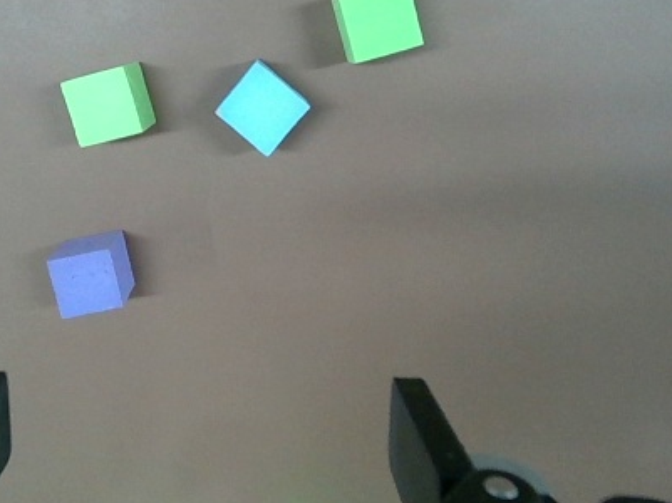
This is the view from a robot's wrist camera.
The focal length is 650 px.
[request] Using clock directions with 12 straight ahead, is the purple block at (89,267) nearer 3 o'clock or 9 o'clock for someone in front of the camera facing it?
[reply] 3 o'clock
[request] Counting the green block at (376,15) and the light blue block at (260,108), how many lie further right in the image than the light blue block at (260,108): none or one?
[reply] One
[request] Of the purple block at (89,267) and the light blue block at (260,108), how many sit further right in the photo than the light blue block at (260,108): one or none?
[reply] None
